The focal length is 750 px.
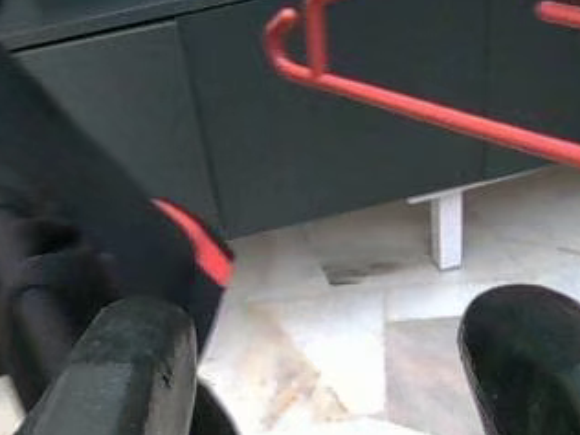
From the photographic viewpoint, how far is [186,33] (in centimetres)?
86.8

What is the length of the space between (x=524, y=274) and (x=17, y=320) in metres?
1.128

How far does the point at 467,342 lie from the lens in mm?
104

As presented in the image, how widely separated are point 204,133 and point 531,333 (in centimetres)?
87.2

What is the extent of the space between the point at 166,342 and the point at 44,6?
0.889 m

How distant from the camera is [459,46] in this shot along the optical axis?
94.1 cm

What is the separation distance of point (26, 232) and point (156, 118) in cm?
73.4

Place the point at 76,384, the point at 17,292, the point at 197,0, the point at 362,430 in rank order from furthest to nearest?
1. the point at 362,430
2. the point at 197,0
3. the point at 17,292
4. the point at 76,384

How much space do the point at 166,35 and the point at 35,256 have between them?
70.4cm

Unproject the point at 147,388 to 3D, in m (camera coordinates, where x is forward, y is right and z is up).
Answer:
(0.070, -0.014, -0.016)

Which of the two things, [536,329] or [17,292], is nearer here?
[536,329]

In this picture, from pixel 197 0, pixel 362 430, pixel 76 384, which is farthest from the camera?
pixel 362 430

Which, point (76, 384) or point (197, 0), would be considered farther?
point (197, 0)

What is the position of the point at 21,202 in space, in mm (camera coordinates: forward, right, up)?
(200, -72, 4)

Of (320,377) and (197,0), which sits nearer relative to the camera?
(197,0)

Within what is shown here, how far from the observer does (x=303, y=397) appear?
1.073 metres

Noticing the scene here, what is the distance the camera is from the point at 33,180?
8.08 inches

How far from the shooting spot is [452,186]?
1068 millimetres

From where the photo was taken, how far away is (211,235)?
0.305 metres

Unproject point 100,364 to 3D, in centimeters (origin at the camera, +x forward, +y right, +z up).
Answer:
(7.3, -1.9, -1.5)

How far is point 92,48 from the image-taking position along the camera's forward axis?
0.855 m

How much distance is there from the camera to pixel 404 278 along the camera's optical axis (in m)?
1.257

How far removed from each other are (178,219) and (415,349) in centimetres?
89.0
